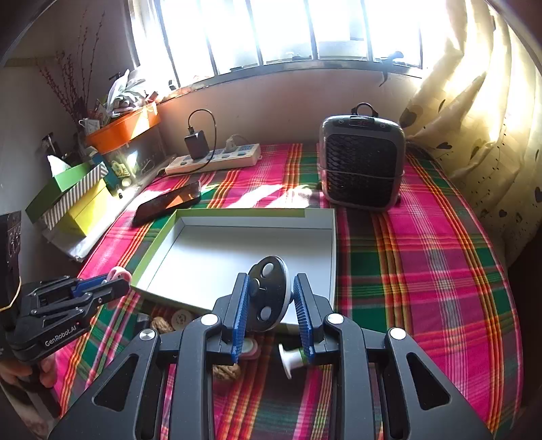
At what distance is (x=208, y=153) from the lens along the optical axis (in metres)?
0.500

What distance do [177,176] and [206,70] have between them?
32.7 centimetres

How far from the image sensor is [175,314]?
197 mm

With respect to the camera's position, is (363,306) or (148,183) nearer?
(363,306)

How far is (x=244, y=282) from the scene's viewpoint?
105 mm

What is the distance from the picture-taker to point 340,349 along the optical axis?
0.058 m

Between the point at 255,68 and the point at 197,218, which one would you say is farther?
the point at 255,68

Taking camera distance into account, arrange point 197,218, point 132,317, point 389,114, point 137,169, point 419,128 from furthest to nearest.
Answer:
point 137,169, point 389,114, point 419,128, point 197,218, point 132,317

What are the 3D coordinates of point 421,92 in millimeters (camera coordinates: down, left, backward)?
(-295, -331, -291)

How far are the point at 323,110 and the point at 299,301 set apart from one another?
1.655 ft

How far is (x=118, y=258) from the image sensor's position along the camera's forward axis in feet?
1.015

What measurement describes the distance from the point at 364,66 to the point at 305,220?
0.415m

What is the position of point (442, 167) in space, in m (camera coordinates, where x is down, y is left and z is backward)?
(-0.142, -0.410, -0.352)

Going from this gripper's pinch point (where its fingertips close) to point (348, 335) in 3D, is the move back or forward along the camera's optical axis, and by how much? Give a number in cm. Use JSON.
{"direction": "back", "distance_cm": 6.6}

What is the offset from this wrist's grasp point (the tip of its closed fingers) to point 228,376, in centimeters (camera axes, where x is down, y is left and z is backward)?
(9.2, 3.6, -1.4)

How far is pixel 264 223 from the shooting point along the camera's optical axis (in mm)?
287

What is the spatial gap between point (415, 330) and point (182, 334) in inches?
8.25

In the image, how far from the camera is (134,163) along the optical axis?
52.4 cm

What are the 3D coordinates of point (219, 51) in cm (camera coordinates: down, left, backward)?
(-48.6, 13.8, -41.2)

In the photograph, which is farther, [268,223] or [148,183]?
[148,183]

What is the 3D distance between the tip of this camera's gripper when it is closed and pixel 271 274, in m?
0.013

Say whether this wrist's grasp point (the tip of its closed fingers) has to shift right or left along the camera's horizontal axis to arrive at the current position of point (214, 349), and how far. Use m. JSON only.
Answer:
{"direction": "left", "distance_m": 0.020}

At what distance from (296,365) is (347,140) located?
0.246m

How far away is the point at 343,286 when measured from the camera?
0.210 m

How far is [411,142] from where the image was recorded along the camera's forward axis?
38.5 centimetres

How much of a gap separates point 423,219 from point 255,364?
29.8 cm

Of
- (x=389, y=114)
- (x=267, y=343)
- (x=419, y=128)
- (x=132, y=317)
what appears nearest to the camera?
(x=267, y=343)
